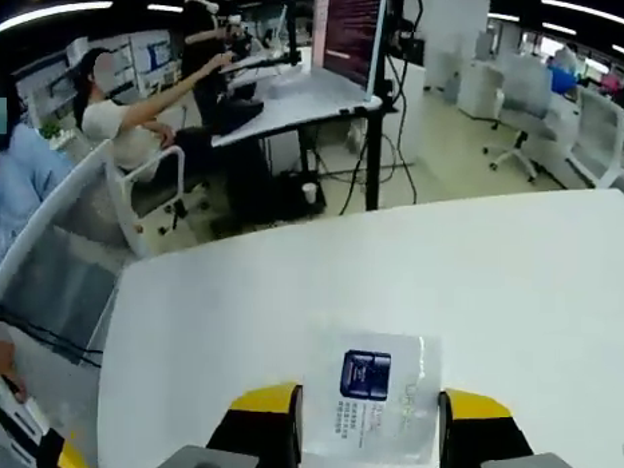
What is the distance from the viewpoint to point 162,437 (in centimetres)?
19.7

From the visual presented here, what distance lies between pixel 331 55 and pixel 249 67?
777 millimetres

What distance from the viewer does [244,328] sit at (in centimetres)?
28.5

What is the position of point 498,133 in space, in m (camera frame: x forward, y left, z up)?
(2.353, -1.872, 1.122)

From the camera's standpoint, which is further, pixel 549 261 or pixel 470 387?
pixel 549 261

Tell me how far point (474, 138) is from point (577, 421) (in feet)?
8.910

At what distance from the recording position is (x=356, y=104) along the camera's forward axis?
0.386 m

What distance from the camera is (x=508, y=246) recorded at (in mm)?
329

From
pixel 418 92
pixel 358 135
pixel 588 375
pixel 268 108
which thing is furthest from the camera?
pixel 358 135

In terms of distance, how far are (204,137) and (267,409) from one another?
1.333m

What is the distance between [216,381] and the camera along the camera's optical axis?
0.242 metres

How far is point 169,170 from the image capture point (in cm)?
111.5

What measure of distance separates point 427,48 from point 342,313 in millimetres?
4086

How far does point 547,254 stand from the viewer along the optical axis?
0.308 meters

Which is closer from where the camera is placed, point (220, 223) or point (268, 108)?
point (268, 108)

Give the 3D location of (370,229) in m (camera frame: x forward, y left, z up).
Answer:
(0.378, -0.079, 0.007)

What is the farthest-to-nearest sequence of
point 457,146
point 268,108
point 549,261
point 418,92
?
1. point 457,146
2. point 418,92
3. point 268,108
4. point 549,261

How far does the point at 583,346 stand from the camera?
0.195 m

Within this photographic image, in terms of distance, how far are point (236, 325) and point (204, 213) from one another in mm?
1564

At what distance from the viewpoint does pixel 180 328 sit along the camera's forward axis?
292 mm

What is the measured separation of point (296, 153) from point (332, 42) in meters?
1.191

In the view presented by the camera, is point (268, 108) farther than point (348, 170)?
No

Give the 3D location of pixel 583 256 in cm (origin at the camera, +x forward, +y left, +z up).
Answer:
(29.4, -42.3, -2.4)
